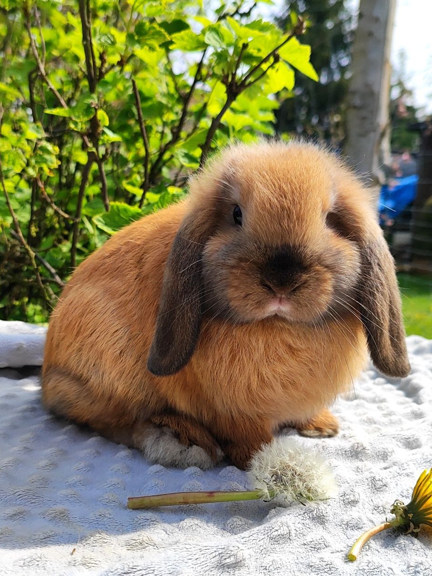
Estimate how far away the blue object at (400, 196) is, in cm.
168.0
